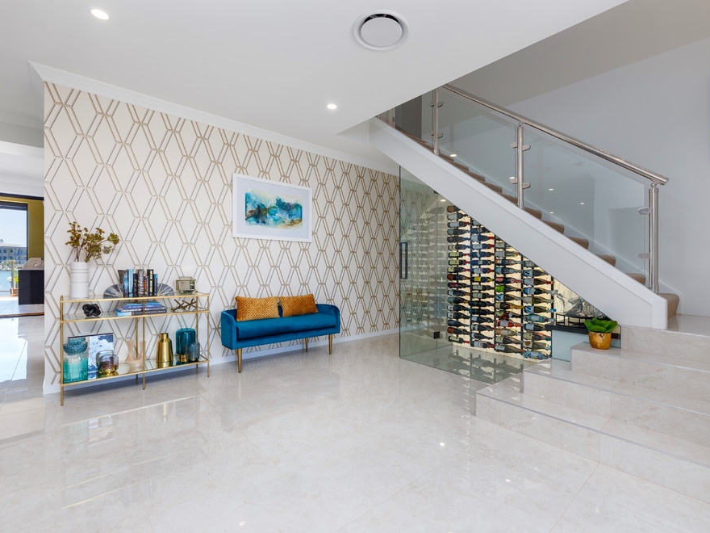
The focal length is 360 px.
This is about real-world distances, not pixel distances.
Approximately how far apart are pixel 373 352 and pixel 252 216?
2.34 meters

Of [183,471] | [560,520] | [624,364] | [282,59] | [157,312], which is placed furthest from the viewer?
[157,312]

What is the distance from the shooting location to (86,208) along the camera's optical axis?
11.6 ft

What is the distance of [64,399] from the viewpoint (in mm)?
3196

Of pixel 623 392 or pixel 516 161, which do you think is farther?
pixel 516 161

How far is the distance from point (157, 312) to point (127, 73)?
219 centimetres

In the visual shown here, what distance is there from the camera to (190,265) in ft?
13.5

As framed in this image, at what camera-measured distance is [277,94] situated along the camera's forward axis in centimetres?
363

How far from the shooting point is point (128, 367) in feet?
11.6

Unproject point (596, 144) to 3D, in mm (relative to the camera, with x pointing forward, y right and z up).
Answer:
(4397, 3016, 1523)

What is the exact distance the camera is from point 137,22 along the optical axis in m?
2.62

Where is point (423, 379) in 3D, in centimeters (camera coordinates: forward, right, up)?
(363, 70, -113)

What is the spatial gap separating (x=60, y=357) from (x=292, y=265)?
101 inches

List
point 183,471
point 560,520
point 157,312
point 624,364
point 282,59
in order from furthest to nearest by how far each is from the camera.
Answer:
point 157,312, point 282,59, point 624,364, point 183,471, point 560,520

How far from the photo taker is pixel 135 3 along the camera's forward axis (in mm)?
2425

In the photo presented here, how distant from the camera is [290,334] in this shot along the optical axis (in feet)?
14.0

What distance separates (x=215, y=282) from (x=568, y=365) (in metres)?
3.71

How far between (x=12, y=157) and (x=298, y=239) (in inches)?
178

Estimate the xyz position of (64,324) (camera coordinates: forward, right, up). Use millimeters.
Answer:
(3410, -2635, -524)

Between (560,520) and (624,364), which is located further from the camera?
(624,364)

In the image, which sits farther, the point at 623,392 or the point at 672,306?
the point at 672,306

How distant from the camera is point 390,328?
20.4ft

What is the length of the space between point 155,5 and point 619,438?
3.90 m
